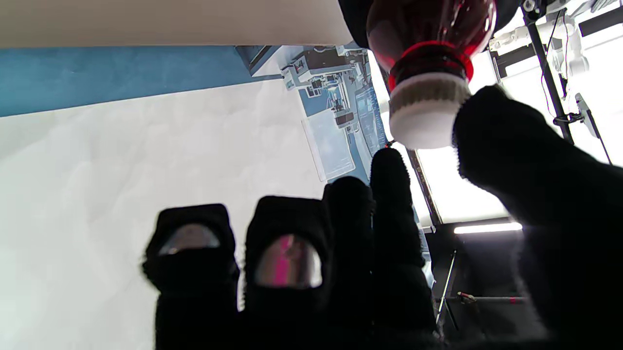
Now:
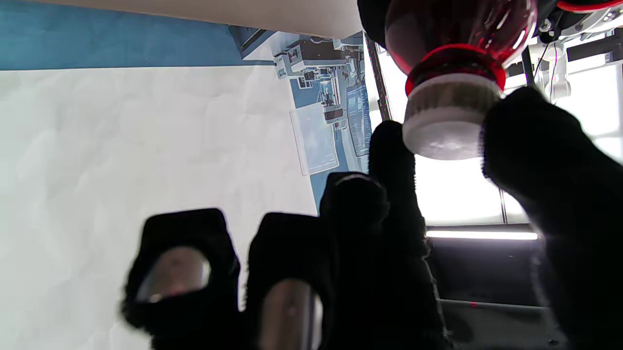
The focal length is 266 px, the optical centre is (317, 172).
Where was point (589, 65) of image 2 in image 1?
[607, 37]
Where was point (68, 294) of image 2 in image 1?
[113, 310]
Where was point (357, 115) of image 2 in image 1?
[368, 117]
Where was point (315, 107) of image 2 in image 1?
[326, 113]
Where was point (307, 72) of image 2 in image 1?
[315, 80]
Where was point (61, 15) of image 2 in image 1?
[87, 56]
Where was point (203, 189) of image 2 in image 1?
[227, 202]
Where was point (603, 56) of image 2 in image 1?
[621, 26]
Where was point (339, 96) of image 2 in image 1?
[348, 100]
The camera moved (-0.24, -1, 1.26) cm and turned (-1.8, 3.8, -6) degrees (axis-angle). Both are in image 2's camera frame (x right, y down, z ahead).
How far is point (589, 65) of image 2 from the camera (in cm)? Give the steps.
Match in image 1: (607, 37)
Lens distortion: too large to triangulate
Estimated depth ≈ 208.6 cm
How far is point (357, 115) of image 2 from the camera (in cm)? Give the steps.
Match in image 1: (368, 117)
Lens distortion: small
Corrected for the turn = (368, 117) rotated by (1.8, -3.8, 6) degrees = (356, 114)
Shift in x = 356 - 357 = -1 px, too small to triangulate
Estimated depth ≈ 119.5 cm
